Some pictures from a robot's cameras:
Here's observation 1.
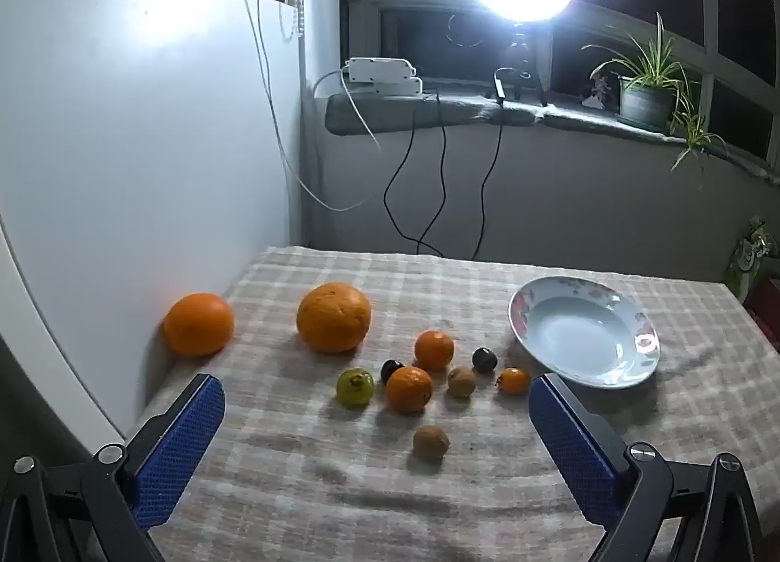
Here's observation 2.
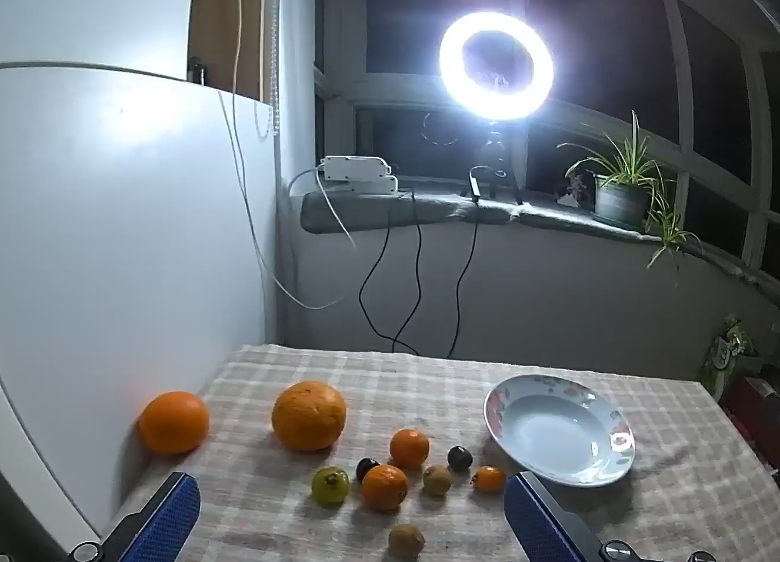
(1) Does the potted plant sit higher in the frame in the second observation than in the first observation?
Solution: No
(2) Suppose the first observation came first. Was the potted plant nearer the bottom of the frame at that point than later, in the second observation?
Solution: No
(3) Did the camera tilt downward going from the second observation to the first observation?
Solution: Yes
